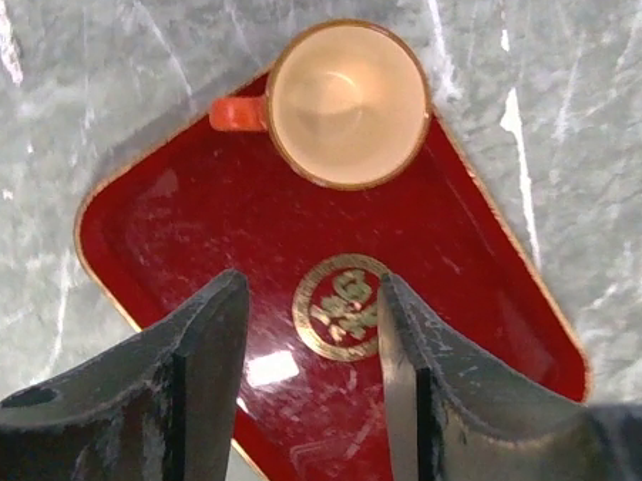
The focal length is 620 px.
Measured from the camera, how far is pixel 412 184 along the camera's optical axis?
0.302m

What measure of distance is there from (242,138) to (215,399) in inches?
7.49

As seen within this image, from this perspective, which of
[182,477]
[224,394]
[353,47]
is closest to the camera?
[182,477]

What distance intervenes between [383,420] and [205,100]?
187 mm

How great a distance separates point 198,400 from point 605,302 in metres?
0.298

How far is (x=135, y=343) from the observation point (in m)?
0.099

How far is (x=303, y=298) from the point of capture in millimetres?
306

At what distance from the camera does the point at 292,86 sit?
9.03 inches

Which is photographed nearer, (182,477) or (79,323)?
(182,477)

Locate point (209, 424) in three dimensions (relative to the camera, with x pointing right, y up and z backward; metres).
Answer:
(-0.019, -0.032, -0.108)

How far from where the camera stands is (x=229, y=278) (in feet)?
0.445

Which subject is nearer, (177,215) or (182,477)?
(182,477)

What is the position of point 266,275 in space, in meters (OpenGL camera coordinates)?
(-0.026, -0.017, -0.300)

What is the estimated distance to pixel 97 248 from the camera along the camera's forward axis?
0.895ft

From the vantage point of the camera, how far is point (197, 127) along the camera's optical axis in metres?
0.266

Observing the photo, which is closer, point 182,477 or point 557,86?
point 182,477

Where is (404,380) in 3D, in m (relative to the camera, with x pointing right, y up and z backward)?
(0.013, -0.021, -0.093)

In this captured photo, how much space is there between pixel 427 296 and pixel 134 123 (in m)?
0.166

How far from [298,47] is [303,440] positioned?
0.654 feet

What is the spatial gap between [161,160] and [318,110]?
0.080 meters

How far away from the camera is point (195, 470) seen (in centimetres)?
9.7

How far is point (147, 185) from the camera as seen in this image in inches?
10.90

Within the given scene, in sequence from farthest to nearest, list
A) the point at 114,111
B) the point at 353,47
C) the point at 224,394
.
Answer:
the point at 114,111 → the point at 353,47 → the point at 224,394
